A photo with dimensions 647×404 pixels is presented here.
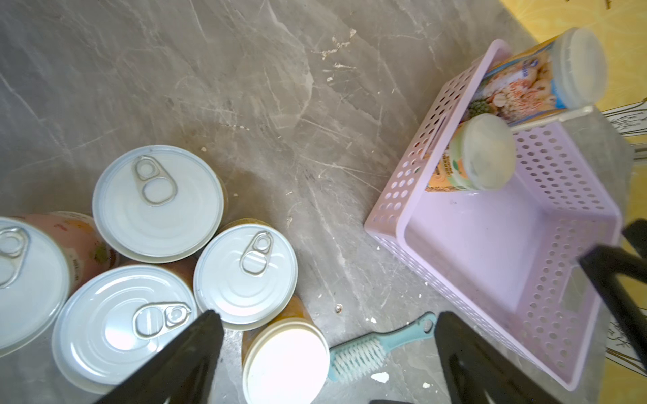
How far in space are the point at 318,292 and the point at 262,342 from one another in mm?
99

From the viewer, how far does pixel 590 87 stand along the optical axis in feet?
0.638

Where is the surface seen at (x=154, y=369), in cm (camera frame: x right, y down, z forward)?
(-4.9, 4.7, 6.5)

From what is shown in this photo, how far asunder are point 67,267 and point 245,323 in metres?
0.112

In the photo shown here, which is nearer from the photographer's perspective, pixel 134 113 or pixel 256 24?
pixel 134 113

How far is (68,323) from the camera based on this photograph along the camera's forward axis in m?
0.134

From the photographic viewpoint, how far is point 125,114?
197 millimetres

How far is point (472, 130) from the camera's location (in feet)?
0.734

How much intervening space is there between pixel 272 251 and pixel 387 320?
0.192 m

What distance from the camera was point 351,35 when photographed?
0.279 metres

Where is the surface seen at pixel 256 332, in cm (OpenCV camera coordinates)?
(-5.4, 10.1, 17.8)

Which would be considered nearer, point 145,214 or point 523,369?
point 145,214

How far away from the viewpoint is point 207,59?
0.726 ft

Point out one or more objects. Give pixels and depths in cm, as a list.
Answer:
- taller can (546, 76): 19.9 cm
- white-topped can (285, 364): 16.5 cm

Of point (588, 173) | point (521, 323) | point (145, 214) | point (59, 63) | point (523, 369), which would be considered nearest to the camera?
point (145, 214)

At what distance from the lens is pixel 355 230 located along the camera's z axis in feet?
0.895

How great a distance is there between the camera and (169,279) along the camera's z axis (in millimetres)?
154

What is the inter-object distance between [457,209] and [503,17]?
0.332m
